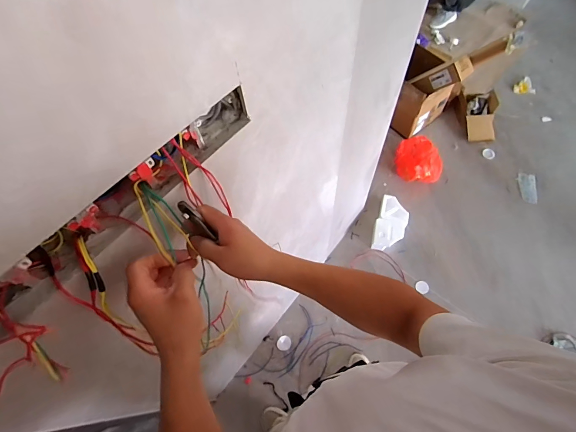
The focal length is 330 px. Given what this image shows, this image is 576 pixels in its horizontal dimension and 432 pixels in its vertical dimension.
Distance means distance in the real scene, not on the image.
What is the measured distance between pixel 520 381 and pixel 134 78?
429 mm

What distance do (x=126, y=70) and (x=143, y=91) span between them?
26mm

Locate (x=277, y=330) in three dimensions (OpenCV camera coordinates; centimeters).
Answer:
(-4.1, 53.8, 155.1)

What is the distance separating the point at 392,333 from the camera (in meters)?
0.462

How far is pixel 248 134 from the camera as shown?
1.695 feet

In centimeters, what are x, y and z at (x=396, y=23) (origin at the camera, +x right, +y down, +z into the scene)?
(28.8, -50.7, 84.4)

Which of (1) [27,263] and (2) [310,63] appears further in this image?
(2) [310,63]

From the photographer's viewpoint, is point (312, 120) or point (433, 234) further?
point (433, 234)

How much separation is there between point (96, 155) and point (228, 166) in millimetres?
208

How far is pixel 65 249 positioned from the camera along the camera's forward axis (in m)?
0.437

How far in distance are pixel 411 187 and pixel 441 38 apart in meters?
1.188

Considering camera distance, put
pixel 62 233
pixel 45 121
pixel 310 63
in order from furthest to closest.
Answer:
pixel 310 63, pixel 62 233, pixel 45 121

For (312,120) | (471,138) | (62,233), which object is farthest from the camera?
(471,138)

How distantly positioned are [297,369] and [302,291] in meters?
1.228

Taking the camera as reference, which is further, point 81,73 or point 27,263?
point 27,263

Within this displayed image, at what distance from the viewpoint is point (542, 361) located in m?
0.262

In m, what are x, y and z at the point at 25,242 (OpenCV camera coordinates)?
(-0.251, 0.026, 0.341)

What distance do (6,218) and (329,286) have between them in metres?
0.362

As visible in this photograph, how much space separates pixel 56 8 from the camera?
0.828ft

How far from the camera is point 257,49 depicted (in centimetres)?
42.9

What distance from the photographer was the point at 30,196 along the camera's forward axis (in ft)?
1.037

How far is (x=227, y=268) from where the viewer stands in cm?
45.1

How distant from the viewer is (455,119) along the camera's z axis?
1.962m
